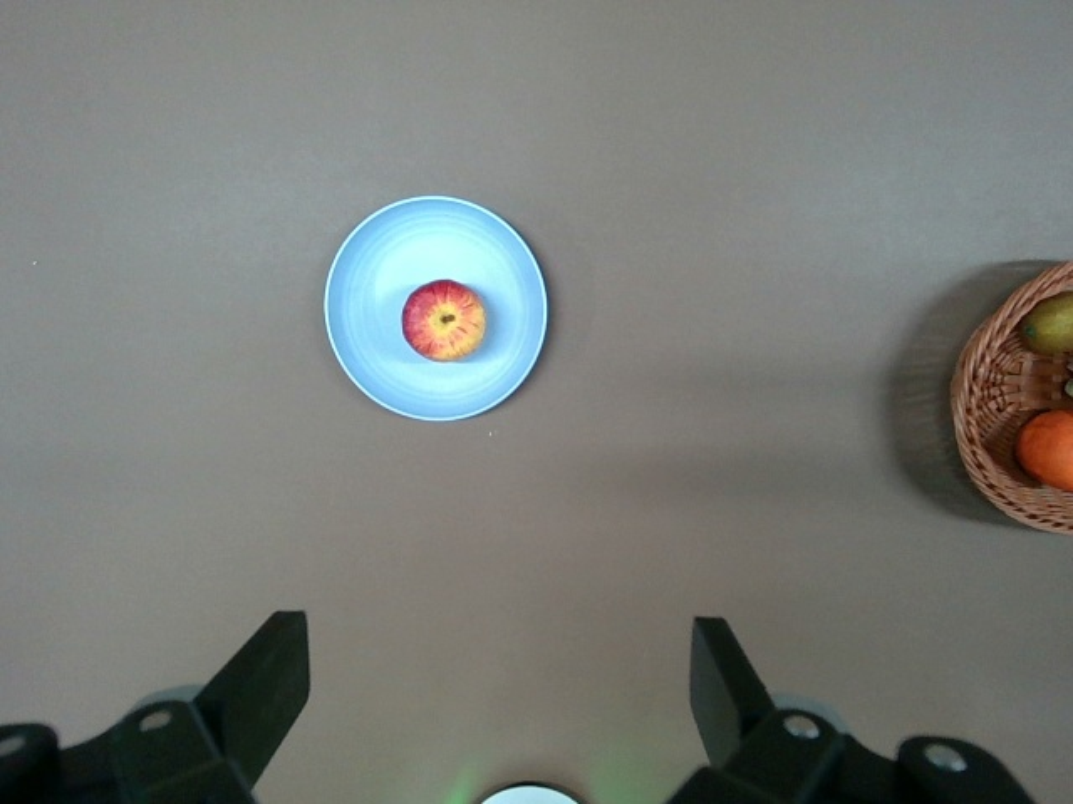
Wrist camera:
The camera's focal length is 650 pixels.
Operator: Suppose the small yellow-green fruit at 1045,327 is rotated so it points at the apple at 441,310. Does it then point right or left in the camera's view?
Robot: Left
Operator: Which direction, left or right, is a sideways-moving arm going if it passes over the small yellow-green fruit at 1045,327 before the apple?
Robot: Left
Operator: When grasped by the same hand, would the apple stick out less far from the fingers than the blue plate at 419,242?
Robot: Yes
